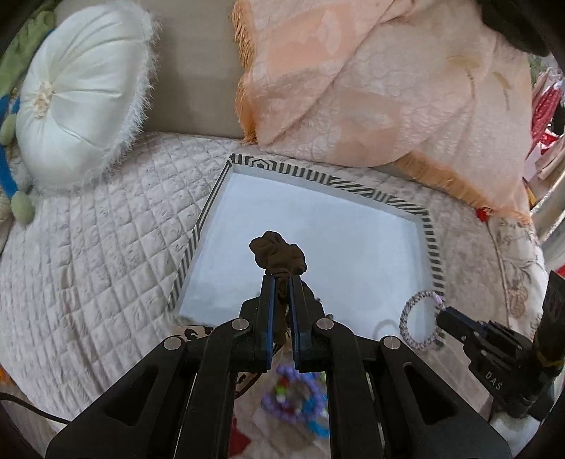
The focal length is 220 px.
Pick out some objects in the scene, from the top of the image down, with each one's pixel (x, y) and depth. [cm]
white tray: [367, 251], 28.6 cm
purple beaded bracelet: [269, 402], 17.1 cm

